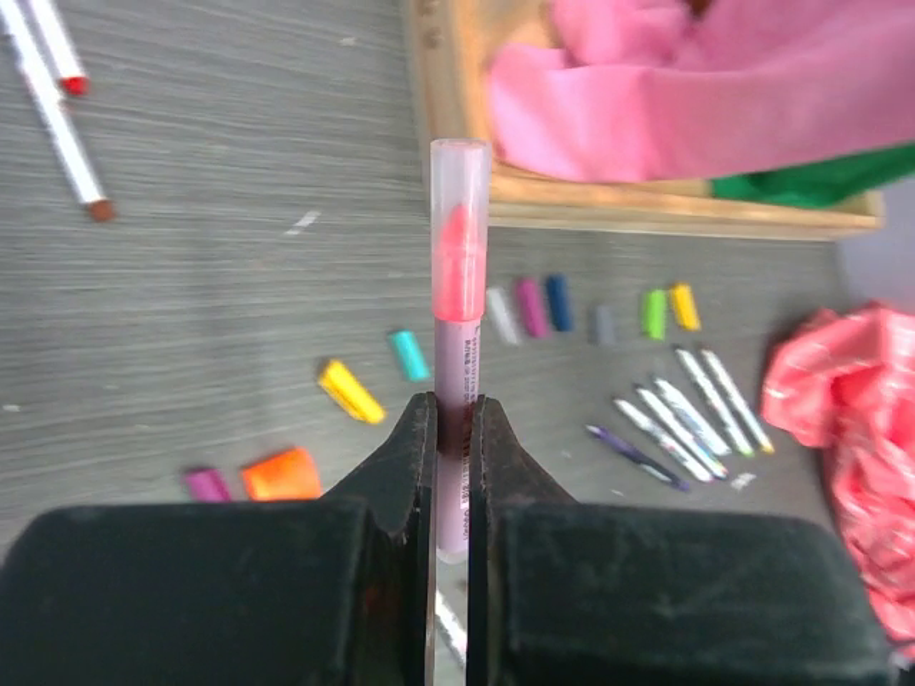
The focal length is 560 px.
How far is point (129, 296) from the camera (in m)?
0.262
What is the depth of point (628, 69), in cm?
43.1
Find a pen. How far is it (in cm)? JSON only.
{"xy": [624, 406], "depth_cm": 43.2}
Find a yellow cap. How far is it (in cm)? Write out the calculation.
Location: (335, 379)
Edge pixels: (324, 367), (380, 422)
Apparent size = √((380 - 324)² + (422 - 367)²) = 78 px
Physical size ≈ 4.4 cm
Depth = focal length · physical size / apparent size = 560 · 4.4 / 78 = 31.6 cm
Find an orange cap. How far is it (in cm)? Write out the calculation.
Location: (288, 475)
Edge pixels: (247, 492), (316, 469)
Apparent size = √((316 - 247)² + (492 - 469)²) = 73 px
Physical size ≈ 3.4 cm
Depth = focal length · physical size / apparent size = 560 · 3.4 / 73 = 26.1 cm
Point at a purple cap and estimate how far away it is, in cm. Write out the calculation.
Location: (205, 482)
Edge pixels: (188, 485), (225, 485)
Apparent size = 225 - 188 = 37 px
Physical size ≈ 1.7 cm
Depth = focal length · physical size / apparent size = 560 · 1.7 / 37 = 25.7 cm
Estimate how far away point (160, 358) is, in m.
0.266
